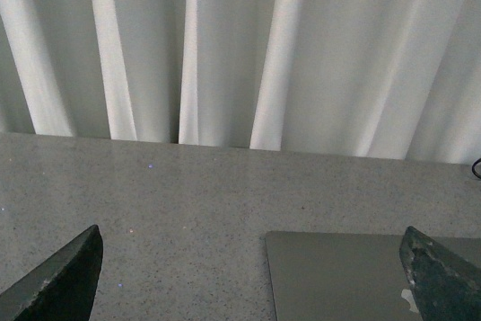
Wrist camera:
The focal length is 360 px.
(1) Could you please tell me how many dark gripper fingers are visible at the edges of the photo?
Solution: There are two gripper fingers visible.
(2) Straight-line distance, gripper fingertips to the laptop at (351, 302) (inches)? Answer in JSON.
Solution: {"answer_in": 13.1}
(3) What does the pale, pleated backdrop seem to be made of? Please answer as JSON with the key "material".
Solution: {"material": "fabric"}
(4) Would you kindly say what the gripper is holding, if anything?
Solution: The gripper doesn't appear to be holding anything.
